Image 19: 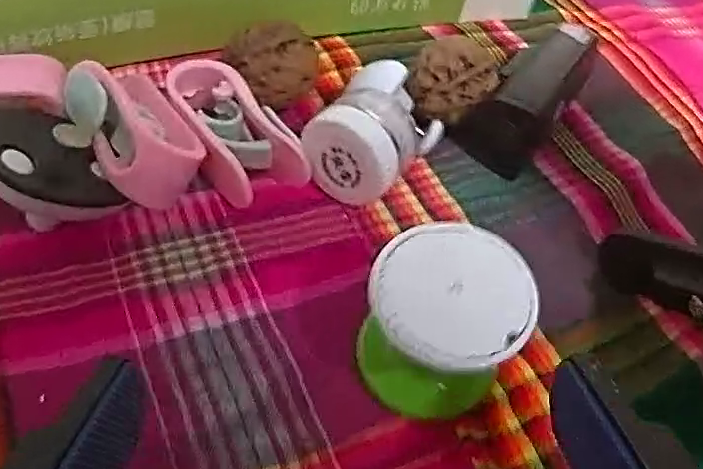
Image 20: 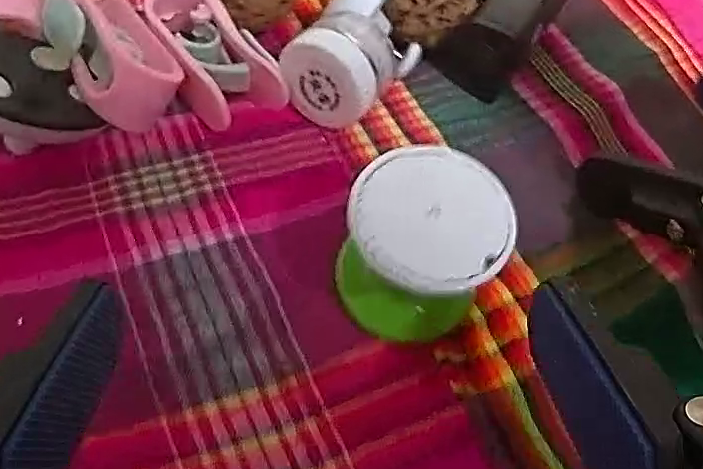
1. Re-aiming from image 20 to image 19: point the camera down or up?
up
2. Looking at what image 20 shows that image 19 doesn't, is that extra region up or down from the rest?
down
